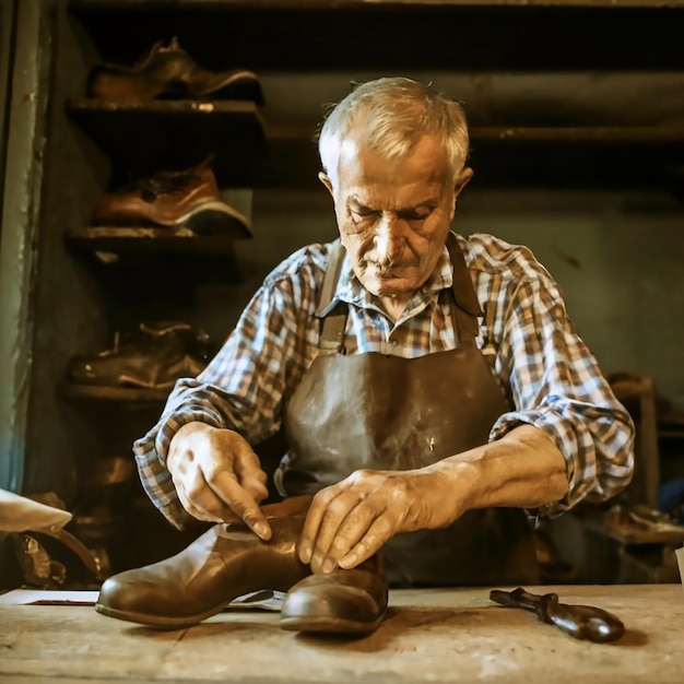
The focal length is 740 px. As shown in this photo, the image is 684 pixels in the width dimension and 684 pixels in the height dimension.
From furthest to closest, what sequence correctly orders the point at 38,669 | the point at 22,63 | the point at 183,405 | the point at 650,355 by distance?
the point at 650,355, the point at 22,63, the point at 183,405, the point at 38,669

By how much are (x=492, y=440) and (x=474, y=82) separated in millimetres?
1221

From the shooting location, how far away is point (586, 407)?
1.09 metres

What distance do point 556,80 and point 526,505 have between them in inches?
52.0

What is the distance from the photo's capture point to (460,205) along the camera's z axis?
79.7 inches

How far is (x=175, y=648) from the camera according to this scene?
768 millimetres

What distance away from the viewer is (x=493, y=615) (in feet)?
2.98

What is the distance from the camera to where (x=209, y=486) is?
964mm

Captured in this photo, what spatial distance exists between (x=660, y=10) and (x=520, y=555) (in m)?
1.24

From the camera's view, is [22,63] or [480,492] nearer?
[480,492]

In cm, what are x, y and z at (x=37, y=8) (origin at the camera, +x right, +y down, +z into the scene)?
(-64, -70, 157)

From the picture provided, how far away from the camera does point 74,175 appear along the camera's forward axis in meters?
1.71

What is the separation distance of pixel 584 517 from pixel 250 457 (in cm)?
113

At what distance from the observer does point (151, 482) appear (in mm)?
1168

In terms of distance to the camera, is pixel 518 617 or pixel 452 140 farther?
pixel 452 140

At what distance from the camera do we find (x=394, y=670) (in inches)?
28.0

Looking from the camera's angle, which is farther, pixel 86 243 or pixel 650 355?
pixel 650 355

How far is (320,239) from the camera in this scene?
2021mm

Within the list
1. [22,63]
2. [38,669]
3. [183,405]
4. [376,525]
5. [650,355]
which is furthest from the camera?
[650,355]

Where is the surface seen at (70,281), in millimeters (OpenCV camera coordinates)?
(-619, -138, 1697)

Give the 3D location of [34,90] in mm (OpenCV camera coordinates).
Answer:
(-643, -527, 1557)

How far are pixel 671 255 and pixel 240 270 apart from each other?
1.17m

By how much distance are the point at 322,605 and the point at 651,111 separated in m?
1.74
